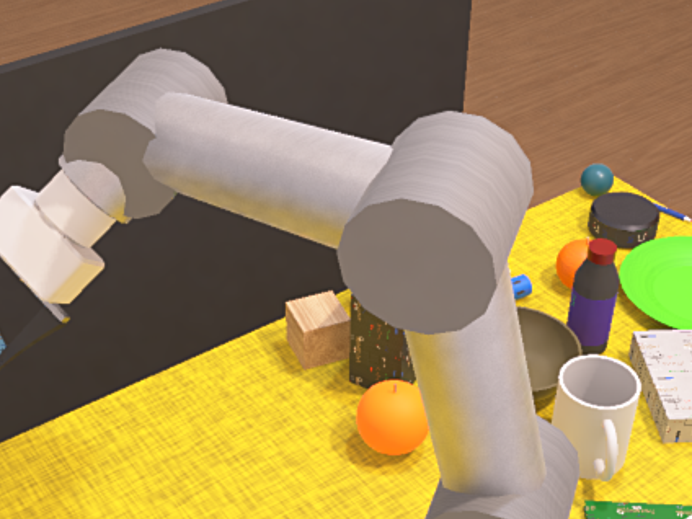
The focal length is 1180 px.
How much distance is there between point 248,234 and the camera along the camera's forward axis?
1713mm

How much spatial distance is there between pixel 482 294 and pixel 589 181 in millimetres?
863

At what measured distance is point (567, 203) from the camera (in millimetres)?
1566

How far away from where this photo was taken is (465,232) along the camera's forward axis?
711 mm

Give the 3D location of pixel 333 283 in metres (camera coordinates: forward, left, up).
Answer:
(1.880, 0.019, -0.038)

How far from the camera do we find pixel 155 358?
172.3cm

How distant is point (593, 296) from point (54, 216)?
589mm

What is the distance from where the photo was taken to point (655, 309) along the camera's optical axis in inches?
53.93

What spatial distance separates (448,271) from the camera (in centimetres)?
73.2

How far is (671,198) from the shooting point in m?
2.807

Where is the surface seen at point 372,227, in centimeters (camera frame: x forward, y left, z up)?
(73.1, -1.7, 2.0)

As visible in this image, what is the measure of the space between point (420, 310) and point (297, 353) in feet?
1.843

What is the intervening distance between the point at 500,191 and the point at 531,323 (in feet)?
1.927

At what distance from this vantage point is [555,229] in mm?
1518

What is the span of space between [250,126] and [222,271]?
33.78 inches

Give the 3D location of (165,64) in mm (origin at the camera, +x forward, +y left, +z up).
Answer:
(998, 152, 165)

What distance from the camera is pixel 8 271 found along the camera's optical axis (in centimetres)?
148.8
